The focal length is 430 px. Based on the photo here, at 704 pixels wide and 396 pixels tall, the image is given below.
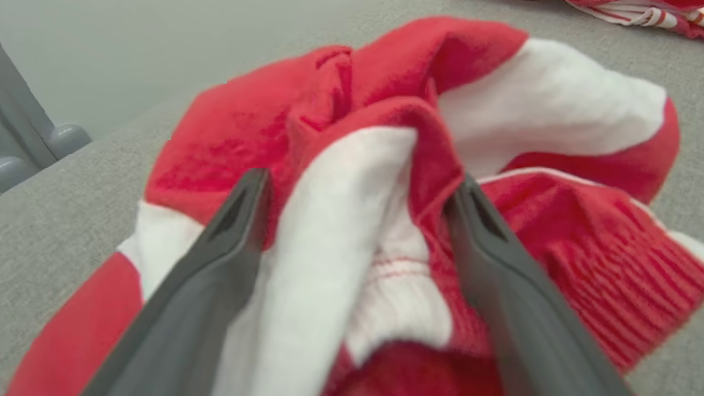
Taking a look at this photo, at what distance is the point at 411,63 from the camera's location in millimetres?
91

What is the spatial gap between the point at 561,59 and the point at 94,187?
22.1 centimetres

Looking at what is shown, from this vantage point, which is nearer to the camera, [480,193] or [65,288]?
[480,193]

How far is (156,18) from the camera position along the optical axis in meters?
0.514

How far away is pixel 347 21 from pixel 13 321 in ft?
0.946

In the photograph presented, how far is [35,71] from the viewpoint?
0.445 meters

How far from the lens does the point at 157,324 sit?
67 mm

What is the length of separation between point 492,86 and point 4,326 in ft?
0.635

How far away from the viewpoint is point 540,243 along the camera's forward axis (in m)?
0.101

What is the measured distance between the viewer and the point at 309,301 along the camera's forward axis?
7.9 centimetres

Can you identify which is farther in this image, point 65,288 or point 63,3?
point 63,3

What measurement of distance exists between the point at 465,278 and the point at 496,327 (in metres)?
0.012

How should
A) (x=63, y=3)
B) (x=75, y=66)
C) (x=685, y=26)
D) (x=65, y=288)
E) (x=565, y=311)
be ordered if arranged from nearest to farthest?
(x=565, y=311) < (x=65, y=288) < (x=685, y=26) < (x=63, y=3) < (x=75, y=66)

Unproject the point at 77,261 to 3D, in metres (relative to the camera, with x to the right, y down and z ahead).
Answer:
(-0.117, 0.027, 0.181)

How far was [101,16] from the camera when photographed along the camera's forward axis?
0.466 metres

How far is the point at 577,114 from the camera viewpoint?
0.101 metres

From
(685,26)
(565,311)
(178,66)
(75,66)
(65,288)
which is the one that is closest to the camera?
(565,311)

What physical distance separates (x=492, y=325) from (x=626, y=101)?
0.217 ft

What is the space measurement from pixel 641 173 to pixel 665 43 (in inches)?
8.91

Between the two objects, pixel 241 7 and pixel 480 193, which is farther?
pixel 241 7

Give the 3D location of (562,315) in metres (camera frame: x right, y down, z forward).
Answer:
(0.034, 0.019, 0.070)

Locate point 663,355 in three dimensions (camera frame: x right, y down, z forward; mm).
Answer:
(99, 50, 140)

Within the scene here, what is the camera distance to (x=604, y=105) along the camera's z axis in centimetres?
10.1
